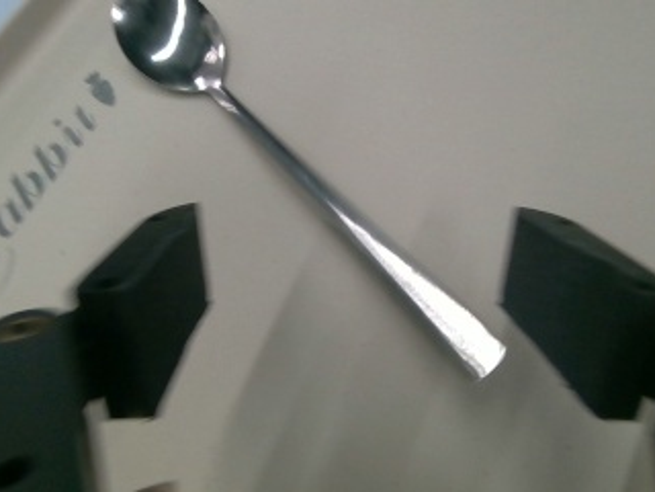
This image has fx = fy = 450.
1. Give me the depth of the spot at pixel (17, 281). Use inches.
It's 5.9 inches away.
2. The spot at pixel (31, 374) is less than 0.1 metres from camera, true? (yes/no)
yes
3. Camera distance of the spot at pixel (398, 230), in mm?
Roughly 137 millimetres.
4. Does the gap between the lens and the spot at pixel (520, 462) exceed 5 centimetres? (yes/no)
yes
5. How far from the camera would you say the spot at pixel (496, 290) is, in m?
0.127 metres, roughly.
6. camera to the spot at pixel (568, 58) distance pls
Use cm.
It's roughly 14.9 centimetres from the lens.
